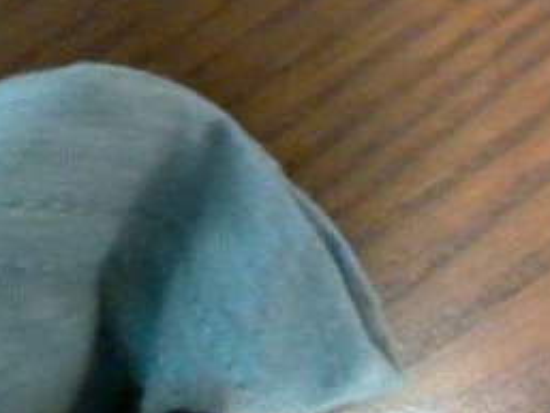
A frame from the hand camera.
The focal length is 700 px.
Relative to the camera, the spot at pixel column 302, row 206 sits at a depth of nine centimetres.
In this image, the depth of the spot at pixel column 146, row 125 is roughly nine centimetres.
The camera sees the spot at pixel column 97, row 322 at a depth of nine centimetres.
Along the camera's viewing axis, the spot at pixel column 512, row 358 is ten centimetres out.
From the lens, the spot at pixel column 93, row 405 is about nine centimetres away.
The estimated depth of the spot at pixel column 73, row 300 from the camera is nine centimetres.
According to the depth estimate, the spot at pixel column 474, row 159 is ten centimetres from the camera.
